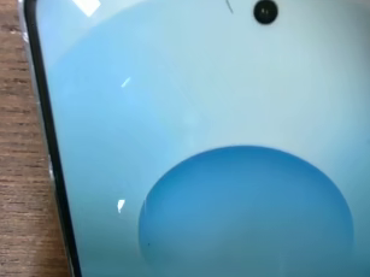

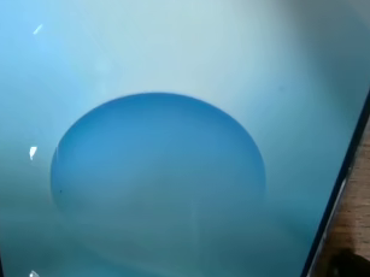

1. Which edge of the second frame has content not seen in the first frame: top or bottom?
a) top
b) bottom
b)
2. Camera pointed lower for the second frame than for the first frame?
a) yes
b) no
a)
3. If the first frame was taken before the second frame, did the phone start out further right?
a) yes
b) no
a)
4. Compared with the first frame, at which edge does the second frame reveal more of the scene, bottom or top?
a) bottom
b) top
a)
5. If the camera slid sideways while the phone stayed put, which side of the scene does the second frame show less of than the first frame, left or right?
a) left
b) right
a)
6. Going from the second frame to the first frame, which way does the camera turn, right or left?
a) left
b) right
a)
